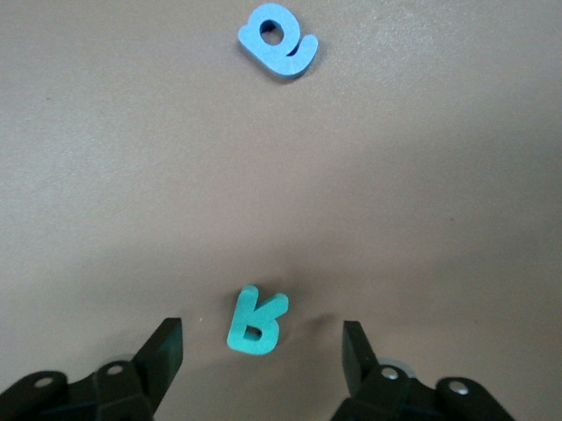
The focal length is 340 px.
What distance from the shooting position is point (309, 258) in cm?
17.4

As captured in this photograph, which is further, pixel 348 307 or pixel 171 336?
pixel 348 307

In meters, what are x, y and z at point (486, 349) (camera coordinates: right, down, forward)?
(0.108, 0.072, 0.179)

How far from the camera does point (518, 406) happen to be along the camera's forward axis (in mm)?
184

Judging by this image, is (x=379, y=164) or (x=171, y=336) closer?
(x=171, y=336)

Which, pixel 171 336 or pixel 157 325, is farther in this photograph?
pixel 157 325

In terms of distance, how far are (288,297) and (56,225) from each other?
126mm

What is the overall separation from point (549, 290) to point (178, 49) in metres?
0.218

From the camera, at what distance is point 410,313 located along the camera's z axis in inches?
6.96

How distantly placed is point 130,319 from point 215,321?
4.7 centimetres

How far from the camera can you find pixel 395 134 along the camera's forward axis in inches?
6.35

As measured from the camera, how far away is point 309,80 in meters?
0.158

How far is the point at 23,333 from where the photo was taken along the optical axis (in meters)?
0.187

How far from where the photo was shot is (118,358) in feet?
0.615

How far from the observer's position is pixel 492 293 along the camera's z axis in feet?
0.569

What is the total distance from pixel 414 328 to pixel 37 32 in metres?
0.236

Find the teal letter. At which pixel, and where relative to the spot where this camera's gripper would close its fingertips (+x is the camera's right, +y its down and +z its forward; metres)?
(255, 322), offset (-0.004, -0.008, 0.006)

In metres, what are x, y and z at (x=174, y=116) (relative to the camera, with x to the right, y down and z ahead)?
(-0.053, -0.047, 0.163)
